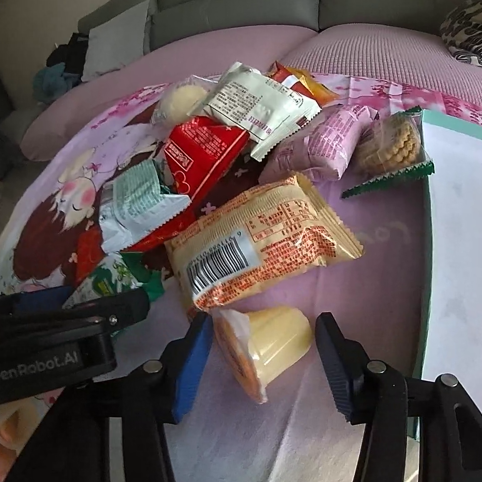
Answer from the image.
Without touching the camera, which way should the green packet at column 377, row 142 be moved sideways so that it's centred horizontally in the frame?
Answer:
left
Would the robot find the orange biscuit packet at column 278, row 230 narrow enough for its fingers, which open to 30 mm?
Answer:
nope
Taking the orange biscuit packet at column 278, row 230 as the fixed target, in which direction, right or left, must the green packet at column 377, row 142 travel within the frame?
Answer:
left
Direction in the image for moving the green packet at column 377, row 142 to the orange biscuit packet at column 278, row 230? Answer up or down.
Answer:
down
